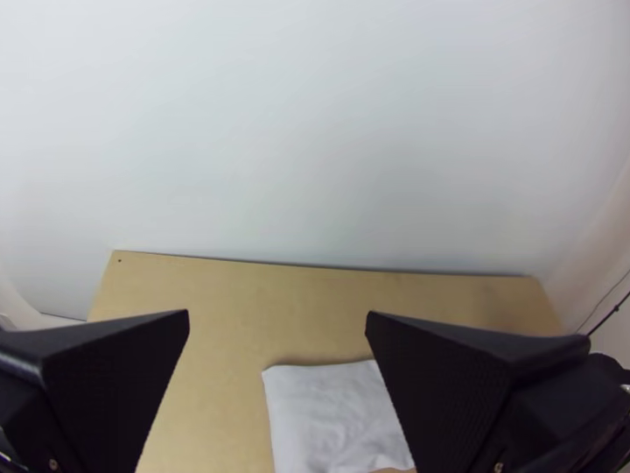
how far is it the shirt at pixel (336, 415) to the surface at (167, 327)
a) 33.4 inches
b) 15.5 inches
b)
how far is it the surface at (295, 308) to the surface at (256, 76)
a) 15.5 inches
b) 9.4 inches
a)
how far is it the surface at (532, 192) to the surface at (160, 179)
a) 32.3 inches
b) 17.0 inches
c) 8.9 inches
a)
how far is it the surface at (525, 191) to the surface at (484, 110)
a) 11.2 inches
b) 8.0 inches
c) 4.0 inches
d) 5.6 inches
a)
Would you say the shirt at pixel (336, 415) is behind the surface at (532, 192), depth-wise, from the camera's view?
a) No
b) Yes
a)
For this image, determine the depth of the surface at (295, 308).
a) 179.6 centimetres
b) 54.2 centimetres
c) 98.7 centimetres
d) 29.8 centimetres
b)
